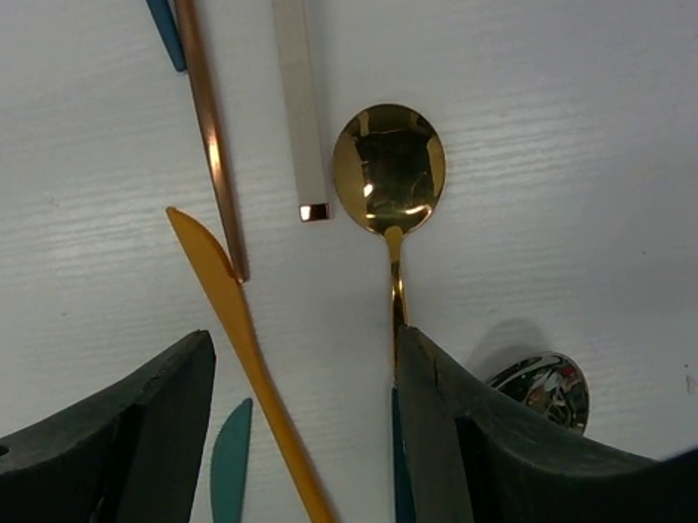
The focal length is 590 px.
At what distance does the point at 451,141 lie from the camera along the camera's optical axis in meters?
0.216

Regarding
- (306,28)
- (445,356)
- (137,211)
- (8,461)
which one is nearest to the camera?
(8,461)

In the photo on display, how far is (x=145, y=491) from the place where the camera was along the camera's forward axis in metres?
0.090

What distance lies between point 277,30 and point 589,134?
117 mm

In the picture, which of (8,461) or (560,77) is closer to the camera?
(8,461)

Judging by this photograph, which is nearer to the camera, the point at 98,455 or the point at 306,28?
the point at 98,455

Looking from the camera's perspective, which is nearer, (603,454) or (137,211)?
(603,454)

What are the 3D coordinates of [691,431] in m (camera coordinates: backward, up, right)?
(-0.219, -0.063, 0.126)

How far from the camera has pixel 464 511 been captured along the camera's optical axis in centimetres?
7.6

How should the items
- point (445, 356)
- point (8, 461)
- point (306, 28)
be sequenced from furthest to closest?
point (306, 28) → point (445, 356) → point (8, 461)

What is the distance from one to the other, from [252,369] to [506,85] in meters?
0.142

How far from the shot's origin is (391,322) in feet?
0.732

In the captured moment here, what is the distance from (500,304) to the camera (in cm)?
22.0

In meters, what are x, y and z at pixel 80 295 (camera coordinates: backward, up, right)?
(-0.231, -0.014, -0.108)

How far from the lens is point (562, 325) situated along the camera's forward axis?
0.719 feet

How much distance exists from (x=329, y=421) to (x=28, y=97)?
0.175 metres

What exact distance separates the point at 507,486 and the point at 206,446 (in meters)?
0.193

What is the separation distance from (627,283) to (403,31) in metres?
0.123

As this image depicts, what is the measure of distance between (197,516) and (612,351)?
0.175m

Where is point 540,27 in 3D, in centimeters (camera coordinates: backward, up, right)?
(-21.1, 8.3, 6.8)

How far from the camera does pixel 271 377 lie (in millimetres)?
228

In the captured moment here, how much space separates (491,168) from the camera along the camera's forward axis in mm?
216

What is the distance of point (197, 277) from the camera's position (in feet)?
0.744
